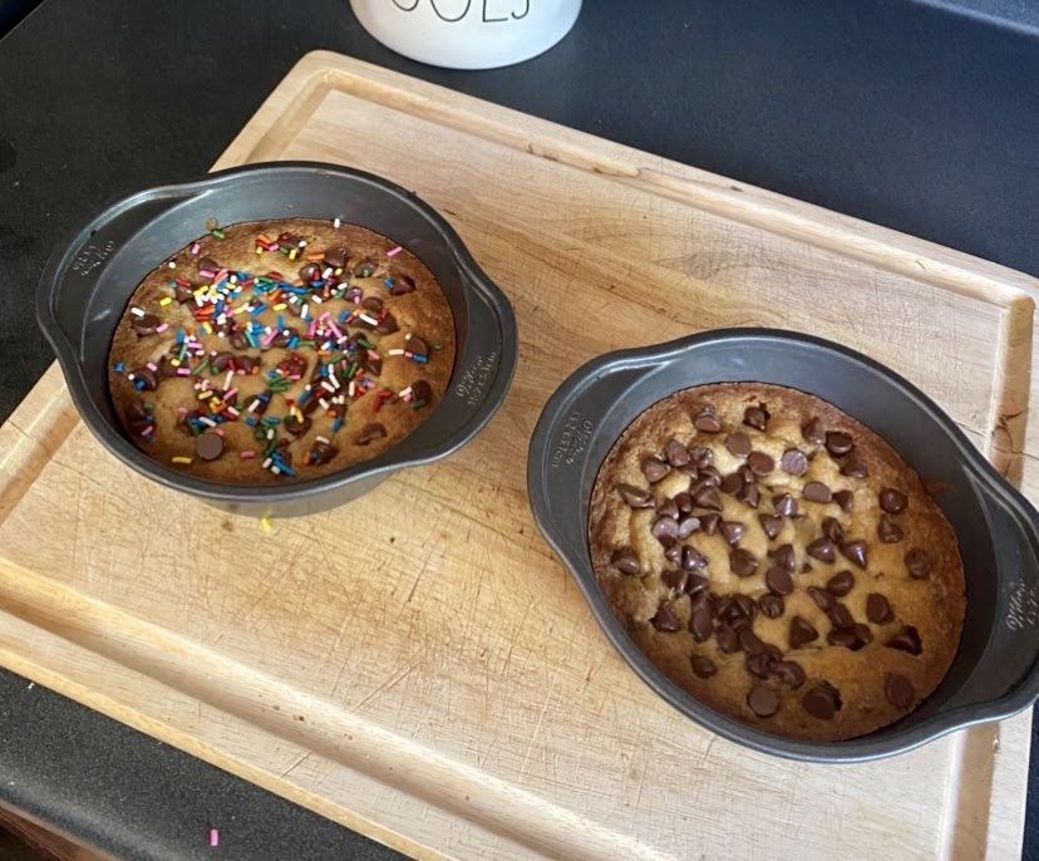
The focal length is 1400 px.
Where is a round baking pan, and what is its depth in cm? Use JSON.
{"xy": [270, 196], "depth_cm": 58.2}
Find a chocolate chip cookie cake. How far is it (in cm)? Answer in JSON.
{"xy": [777, 560], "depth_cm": 53.1}
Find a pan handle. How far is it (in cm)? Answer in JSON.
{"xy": [575, 449], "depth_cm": 51.6}
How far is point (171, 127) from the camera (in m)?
0.69
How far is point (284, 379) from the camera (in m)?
0.56
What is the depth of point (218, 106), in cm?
70.0
